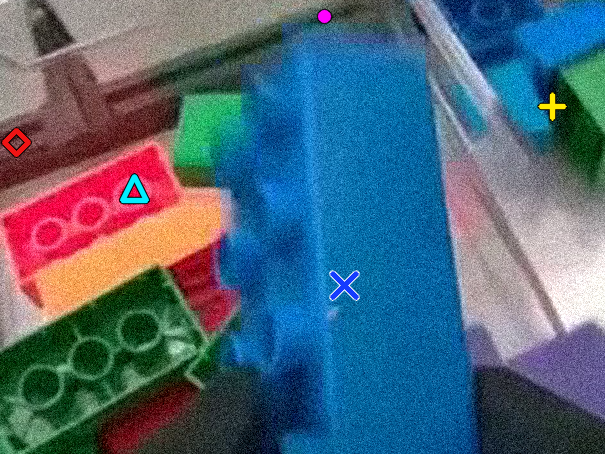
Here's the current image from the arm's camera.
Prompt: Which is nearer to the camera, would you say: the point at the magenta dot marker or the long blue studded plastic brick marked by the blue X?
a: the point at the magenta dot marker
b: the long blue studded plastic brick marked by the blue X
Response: b: the long blue studded plastic brick marked by the blue X

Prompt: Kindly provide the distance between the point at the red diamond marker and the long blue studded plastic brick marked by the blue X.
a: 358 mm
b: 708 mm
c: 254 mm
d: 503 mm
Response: c: 254 mm

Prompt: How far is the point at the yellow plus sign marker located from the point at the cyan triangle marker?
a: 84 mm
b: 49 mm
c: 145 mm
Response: c: 145 mm

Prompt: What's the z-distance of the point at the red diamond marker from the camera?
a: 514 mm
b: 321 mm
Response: b: 321 mm

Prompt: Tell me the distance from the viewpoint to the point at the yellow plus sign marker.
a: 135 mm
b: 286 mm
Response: b: 286 mm

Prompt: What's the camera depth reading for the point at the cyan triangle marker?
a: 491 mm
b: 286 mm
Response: b: 286 mm

